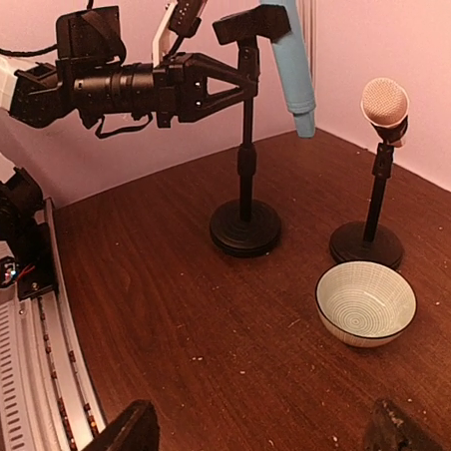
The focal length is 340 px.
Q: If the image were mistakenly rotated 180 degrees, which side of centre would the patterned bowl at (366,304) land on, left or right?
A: Left.
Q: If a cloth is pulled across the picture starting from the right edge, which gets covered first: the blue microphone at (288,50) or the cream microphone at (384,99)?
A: The cream microphone.
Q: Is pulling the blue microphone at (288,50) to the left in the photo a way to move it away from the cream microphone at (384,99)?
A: Yes.
